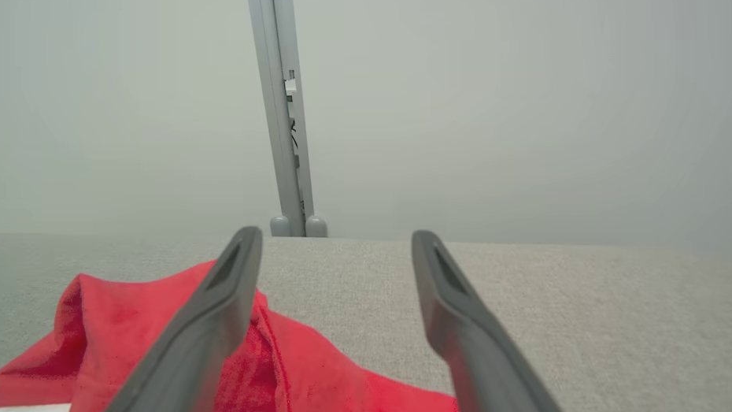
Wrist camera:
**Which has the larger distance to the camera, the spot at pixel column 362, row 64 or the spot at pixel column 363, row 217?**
Farther: the spot at pixel column 363, row 217

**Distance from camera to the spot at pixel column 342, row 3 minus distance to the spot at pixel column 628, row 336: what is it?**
The spot at pixel column 342, row 3 is farther by 28.8 centimetres.

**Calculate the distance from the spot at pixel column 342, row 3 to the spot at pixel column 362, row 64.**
8.7 centimetres or so.

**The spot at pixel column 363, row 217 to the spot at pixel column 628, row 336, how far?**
Approximately 47.8 centimetres.

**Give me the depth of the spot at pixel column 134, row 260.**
It's about 37.2 centimetres away.

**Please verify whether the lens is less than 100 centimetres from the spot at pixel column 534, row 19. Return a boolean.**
True

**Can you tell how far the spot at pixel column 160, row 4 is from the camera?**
Around 58.0 centimetres.

